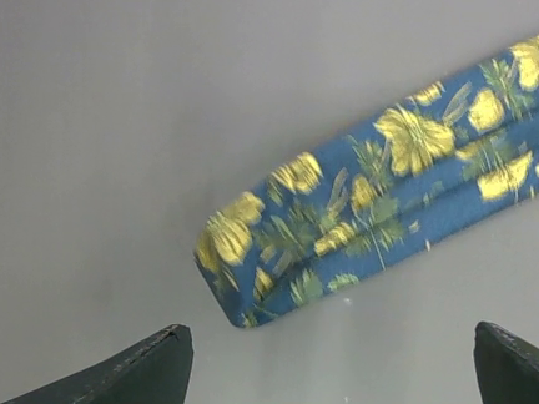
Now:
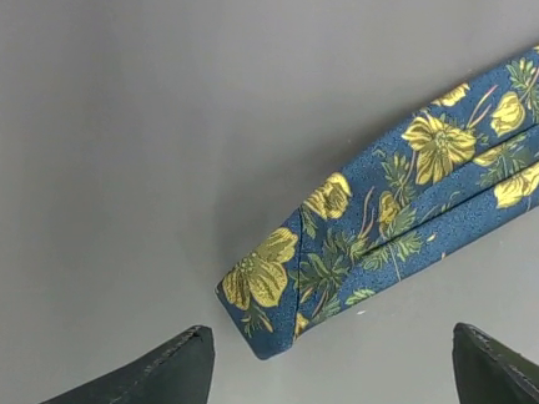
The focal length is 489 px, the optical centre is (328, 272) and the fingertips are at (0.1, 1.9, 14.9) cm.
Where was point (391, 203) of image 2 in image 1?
[365, 186]
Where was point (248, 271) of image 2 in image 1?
[214, 228]
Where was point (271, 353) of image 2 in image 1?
[237, 310]
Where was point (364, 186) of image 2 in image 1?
[335, 167]
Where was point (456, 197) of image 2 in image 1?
[437, 187]
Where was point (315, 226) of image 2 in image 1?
[280, 194]
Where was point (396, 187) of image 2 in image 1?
[370, 172]
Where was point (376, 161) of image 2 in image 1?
[346, 145]
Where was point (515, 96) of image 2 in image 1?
[491, 92]
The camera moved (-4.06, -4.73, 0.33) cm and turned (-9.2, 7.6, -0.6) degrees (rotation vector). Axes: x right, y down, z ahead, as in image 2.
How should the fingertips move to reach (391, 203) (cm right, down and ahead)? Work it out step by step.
In image 1: (365, 186)
Lens distortion: small
Without the rotation = (365, 186) rotated by (9.2, -7.6, 0.6) degrees = (301, 102)
Disparity in y = 102 − 203 = -101 px
Pixels from centre = 102 − 272 = -170 px
Depth = (focal length × move down − pixels from centre × move ahead) ÷ disparity = (489 × (-4.73) − (-170) × 0.33) ÷ (-101) = (-2312.97 − (-56.1)) ÷ (-101) = -2256.87 ÷ (-101) = 22.3 cm
Right of the camera = (x − centre x) × depth ÷ focal length = (391 − 328) × 22.3 ÷ 489 = 2.9 cm
Down from the camera = (y − centre y) × depth ÷ focal length = (203 − 272) × 22.3 ÷ 489 = -3.1 cm
Offset = (right, down, depth) − fingertips = (2.9, -3.1, 22.3) − (0.1, 1.9, 14.9) = (2.8, -5.0, 7.4) cm
Between the fingers? no
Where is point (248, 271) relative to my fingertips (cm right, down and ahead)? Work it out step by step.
In image 1: (214, 228)
Lens distortion: small
Without the rotation = (214, 228) rotated by (9.2, -7.6, 0.6) degrees = (139, 142)
Disparity in y = 142 − 271 = -129 px
Pixels from centre = 142 − 272 = -130 px
Depth = (focal length × move down − pixels from centre × move ahead) ÷ disparity = (489 × (-4.73) − (-130) × 0.33) ÷ (-129) = (-2312.97 − (-42.9)) ÷ (-129) = -2270.07 ÷ (-129) = 17.6 cm
Right of the camera = (x − centre x) × depth ÷ focal length = (248 − 328) × 17.6 ÷ 489 = -2.9 cm
Down from the camera = (y − centre y) × depth ÷ focal length = (271 − 272) × 17.6 ÷ 489 = 0.0 cm
Offset = (right, down, depth) − fingertips = (-2.9, 0.0, 17.6) − (0.1, 1.9, 14.9) = (-3.0, -1.9, 2.7) cm
Between the fingers? no
